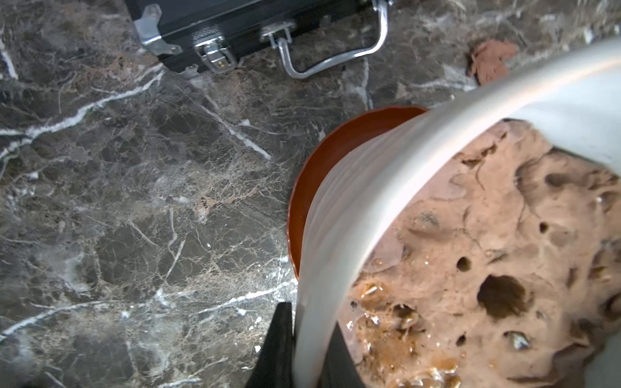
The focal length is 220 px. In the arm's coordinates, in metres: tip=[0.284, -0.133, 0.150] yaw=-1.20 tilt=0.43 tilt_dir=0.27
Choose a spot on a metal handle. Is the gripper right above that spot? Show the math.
Metal handle: pixel (343, 57)
Spot straight below the gripper: (305, 311)
Gap right in the picture: about 0.044 m
Gap up in the picture: about 0.164 m
Picture right, in the arm's axes = (cos(yaw), sin(yaw)) = (cos(-1.20), sin(-1.20)) = (0.362, -0.932)
Picture up, in the arm's axes = (-sin(yaw), cos(yaw)) = (0.932, 0.362)
Move = gap right * picture right + gap up * picture up = 0.044 * (0.362, -0.932) + 0.164 * (0.932, 0.362) = (0.169, 0.018) m
Goal = tip + move = (0.284, -0.133) + (0.169, 0.018) = (0.453, -0.115) m
Distance to move = sqrt(0.169^2 + 0.018^2) = 0.170 m
Lined up (within 0.02 m)? 0.170 >= 0.02, so no
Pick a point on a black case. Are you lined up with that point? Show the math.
Black case: pixel (223, 26)
Spot straight below the gripper: (305, 311)
Gap right in the picture: about -0.058 m
Gap up in the picture: about 0.164 m
Picture right, in the arm's axes = (cos(yaw), sin(yaw)) = (cos(-1.20), sin(-1.20)) = (0.362, -0.932)
Picture up, in the arm's axes = (-sin(yaw), cos(yaw)) = (0.932, 0.362)
Move = gap right * picture right + gap up * picture up = -0.058 * (0.362, -0.932) + 0.164 * (0.932, 0.362) = (0.132, 0.113) m
Goal = tip + move = (0.284, -0.133) + (0.132, 0.113) = (0.416, -0.020) m
Distance to move = sqrt(0.132^2 + 0.113^2) = 0.174 m
Lined up (within 0.02 m)? 0.174 >= 0.02, so no
